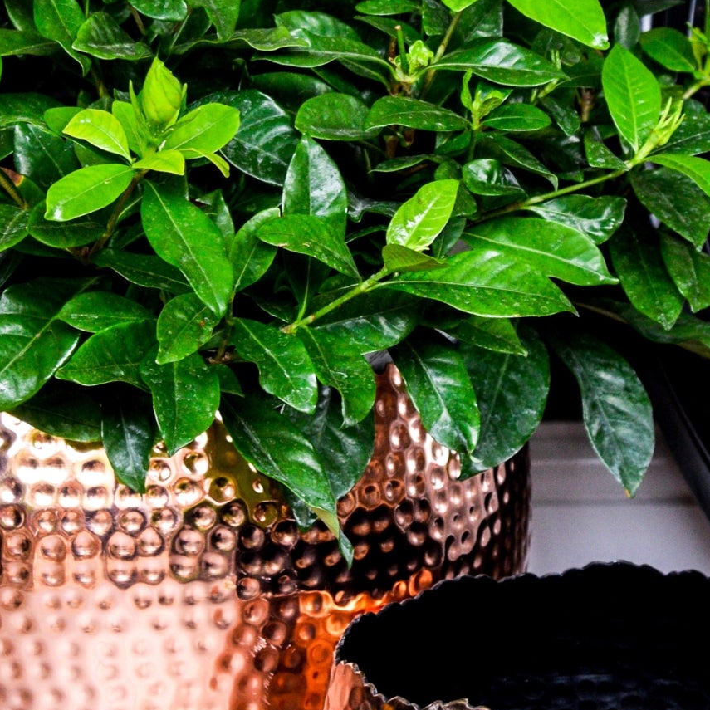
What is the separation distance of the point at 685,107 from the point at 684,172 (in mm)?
65

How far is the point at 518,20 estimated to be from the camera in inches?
35.0

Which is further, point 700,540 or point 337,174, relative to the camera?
point 700,540

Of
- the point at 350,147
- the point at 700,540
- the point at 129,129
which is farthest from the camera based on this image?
the point at 700,540

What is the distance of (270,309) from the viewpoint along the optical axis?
801mm

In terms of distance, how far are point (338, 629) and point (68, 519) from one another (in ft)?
0.53

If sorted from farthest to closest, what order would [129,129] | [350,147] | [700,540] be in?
1. [700,540]
2. [350,147]
3. [129,129]

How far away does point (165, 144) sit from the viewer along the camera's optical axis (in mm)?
730

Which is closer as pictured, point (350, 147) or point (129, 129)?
point (129, 129)

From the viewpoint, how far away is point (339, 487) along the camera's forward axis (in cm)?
83

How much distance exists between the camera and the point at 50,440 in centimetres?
85

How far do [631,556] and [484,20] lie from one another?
554 mm

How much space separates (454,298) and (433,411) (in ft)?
0.27

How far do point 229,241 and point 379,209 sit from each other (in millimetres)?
102

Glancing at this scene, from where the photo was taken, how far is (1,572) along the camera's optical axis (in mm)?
853

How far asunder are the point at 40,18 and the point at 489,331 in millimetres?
276

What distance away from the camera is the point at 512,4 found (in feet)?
2.63

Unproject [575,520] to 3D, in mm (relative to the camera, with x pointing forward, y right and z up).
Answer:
(1241, 173, -130)

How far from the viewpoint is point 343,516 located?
0.89 meters

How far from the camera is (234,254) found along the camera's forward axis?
76 cm

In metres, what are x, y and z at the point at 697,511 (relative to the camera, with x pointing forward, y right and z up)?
(1.23, 0.27, -0.12)

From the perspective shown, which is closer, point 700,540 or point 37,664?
point 37,664

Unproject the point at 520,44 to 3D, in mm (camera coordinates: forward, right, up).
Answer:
(858, 91, 170)
